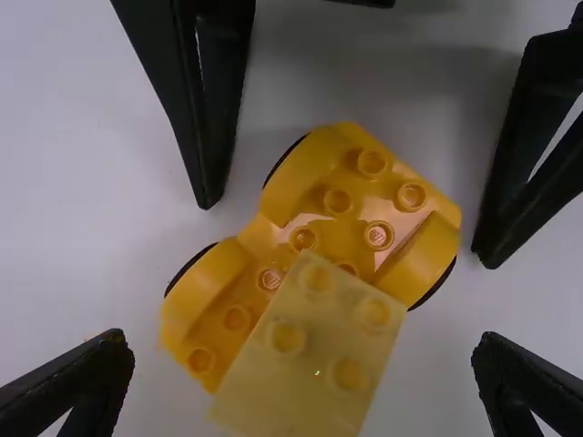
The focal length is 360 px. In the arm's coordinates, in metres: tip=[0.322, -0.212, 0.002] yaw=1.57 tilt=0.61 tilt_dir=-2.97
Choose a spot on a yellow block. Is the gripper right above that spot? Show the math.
Yellow block: pixel (304, 375)
Going straight down, the gripper lands at: (301, 350)
Error right in the picture ≈ 0.002 m
Error up in the picture ≈ -0.005 m
Picture right, in the arm's axes = (cos(yaw), sin(yaw)) = (cos(1.57), sin(1.57)) = (0.001, 1.000)
Picture up, in the arm's axes = (-sin(yaw), cos(yaw)) = (-1.000, 0.001)
Move = error right × picture right + error up × picture up = 0.002 × (0.001, 1.000) + (-0.005) × (-1.000, 0.001) = (0.005, 0.002) m
Target = tip + move = (0.322, -0.212) + (0.005, 0.002) = (0.327, -0.210) m
Distance to move = √(0.005² + 0.002²) = 0.005 m
Lined up (within 0.02 m)? 0.005 < 0.02, so yes
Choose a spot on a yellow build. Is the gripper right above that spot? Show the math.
Yellow build: pixel (341, 199)
Going straight down, the gripper lands at: (301, 350)
Error right in the picture ≈ 0.012 m
Error up in the picture ≈ 0.043 m
Picture right, in the arm's axes = (cos(yaw), sin(yaw)) = (cos(1.57), sin(1.57)) = (0.001, 1.000)
Picture up, in the arm's axes = (-sin(yaw), cos(yaw)) = (-1.000, 0.001)
Move = error right × picture right + error up × picture up = 0.012 × (0.001, 1.000) + 0.043 × (-1.000, 0.001) = (-0.043, 0.012) m
Target = tip + move = (0.322, -0.212) + (-0.043, 0.012) = (0.279, -0.200) m
Distance to move = √((-0.043)² + 0.012²) = 0.045 m
Lined up (within 0.02 m)? 0.045 ≥ 0.02, so no
